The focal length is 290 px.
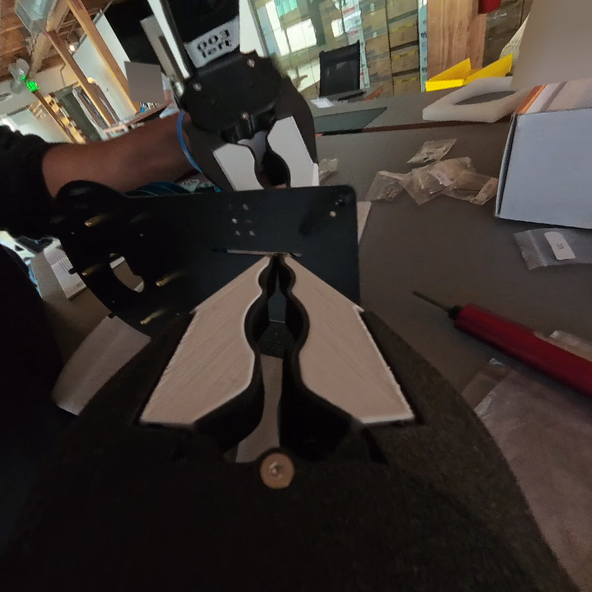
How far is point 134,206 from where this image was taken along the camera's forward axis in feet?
0.63

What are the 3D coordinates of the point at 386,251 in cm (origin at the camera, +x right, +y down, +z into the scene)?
(8.7, -4.4, 28.3)

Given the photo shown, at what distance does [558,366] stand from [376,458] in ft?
0.51

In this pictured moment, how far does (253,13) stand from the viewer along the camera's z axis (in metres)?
4.22

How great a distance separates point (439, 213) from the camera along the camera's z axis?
299 mm

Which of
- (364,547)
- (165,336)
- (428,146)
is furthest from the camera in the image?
(428,146)

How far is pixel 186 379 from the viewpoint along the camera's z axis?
7.2 centimetres

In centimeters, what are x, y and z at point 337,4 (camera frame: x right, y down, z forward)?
(52.5, -377.2, 363.3)

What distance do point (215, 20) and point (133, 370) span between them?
0.21 m

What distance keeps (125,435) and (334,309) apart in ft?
0.22

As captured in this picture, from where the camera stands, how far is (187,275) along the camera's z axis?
214mm

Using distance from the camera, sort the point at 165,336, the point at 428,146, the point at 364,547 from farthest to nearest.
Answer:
the point at 428,146 > the point at 165,336 > the point at 364,547

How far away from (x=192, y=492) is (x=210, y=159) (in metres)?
0.21

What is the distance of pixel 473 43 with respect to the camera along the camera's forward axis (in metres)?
2.00

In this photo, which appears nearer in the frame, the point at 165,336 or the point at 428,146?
the point at 165,336

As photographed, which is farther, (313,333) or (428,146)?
(428,146)

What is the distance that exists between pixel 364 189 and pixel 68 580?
40.1cm

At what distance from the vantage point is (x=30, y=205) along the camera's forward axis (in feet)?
1.01

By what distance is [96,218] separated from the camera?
213mm

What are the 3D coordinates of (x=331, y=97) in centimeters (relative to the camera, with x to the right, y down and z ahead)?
(25.1, -143.4, 204.7)

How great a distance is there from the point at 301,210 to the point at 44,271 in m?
0.65

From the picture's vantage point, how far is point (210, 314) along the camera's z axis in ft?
0.31

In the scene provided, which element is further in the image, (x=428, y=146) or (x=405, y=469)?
(x=428, y=146)
